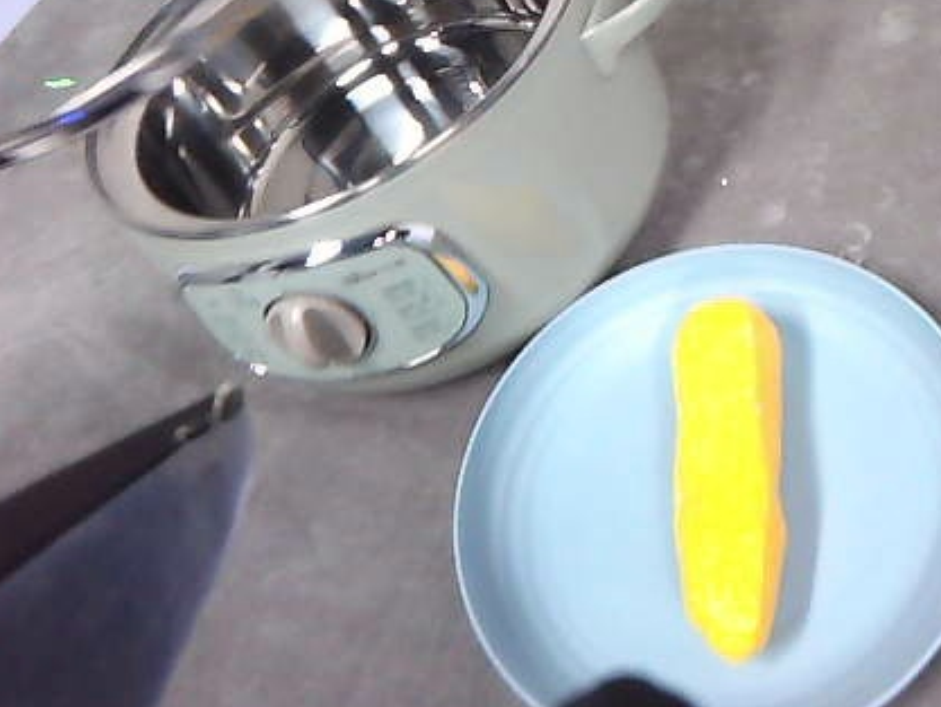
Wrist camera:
Q: Depth of the plate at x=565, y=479 from the viewer?
(1) 412 millimeters
(2) 633 millimeters
A: 1
Q: Left or right: which way must the jaws travel to line up with the knob?
(1) left
(2) right
A: 1
Q: if the hand moves 110 millimeters straight ahead, does it still fall short of the knob
(1) No
(2) Yes
A: 2
Q: Would the gripper have to move left or right to meet the plate?
(1) left
(2) right
A: 1
